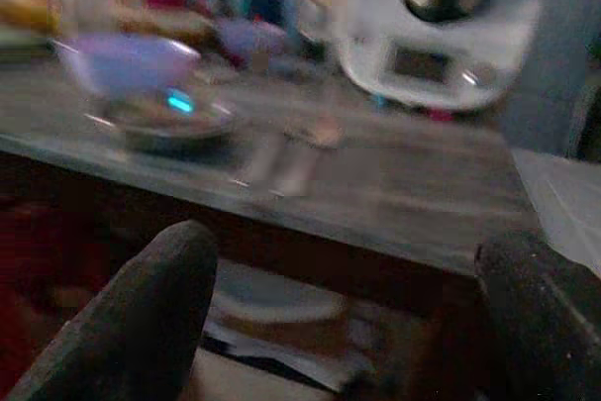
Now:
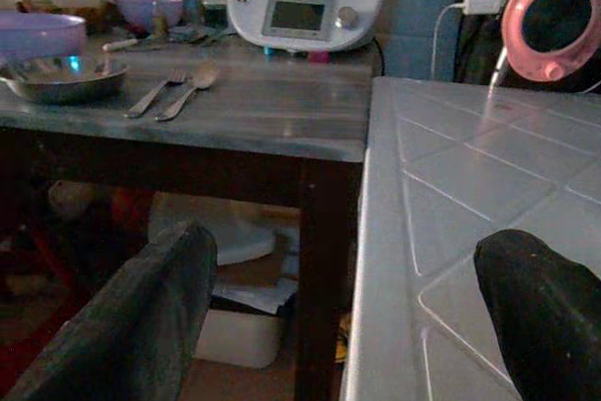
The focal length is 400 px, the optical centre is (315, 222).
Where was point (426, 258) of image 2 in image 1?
out of view
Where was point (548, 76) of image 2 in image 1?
out of view
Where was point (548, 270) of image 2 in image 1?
on the gripper
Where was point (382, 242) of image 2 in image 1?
out of view
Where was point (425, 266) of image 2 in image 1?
out of view
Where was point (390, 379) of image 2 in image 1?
out of view
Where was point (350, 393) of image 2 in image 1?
out of view
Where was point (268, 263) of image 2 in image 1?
[336, 332]
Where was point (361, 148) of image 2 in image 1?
hidden
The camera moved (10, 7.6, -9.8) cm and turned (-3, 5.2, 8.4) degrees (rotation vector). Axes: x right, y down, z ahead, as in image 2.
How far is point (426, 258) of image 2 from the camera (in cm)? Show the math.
Match in image 1: out of view, so can't triangulate
Depth by eye ≈ 22.5 cm
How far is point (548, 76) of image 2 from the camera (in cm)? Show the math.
Match in image 1: out of view, so can't triangulate
Depth by eye ≈ 58.2 cm
